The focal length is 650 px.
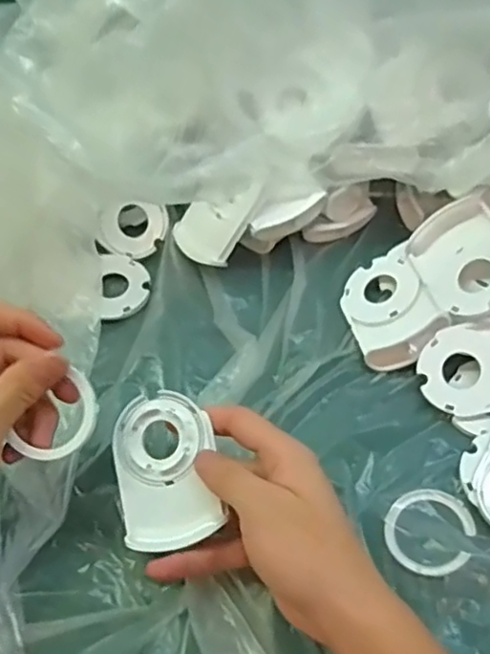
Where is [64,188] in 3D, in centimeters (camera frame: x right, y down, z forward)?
(-11.5, -8.5, 44.5)

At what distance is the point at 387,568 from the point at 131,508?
14.6 centimetres

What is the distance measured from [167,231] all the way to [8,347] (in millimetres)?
195

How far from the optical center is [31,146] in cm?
43.4

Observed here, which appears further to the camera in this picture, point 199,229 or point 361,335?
point 199,229

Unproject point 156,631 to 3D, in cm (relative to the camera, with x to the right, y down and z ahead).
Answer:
(-4.8, 16.4, 33.2)

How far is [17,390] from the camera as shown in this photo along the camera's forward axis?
320 millimetres

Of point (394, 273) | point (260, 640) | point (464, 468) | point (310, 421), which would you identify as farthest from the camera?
point (394, 273)

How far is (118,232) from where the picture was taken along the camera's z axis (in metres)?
0.506

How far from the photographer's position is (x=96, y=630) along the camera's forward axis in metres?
0.336

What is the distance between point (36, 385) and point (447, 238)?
0.275 m

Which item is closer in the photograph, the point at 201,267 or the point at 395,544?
the point at 395,544

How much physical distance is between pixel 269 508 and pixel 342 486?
0.083m

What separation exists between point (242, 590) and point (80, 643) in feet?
0.299

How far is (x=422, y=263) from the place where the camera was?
44.0 centimetres

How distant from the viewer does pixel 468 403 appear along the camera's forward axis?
0.389 m

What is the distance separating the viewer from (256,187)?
1.538ft

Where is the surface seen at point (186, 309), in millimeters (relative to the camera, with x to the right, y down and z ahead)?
(-39, -10, 449)

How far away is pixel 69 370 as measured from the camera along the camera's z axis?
33.2 centimetres

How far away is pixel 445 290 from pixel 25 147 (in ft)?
0.913

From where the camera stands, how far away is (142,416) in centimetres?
35.4

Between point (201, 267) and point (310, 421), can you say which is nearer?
point (310, 421)

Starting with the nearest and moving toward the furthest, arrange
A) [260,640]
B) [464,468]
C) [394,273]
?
1. [260,640]
2. [464,468]
3. [394,273]
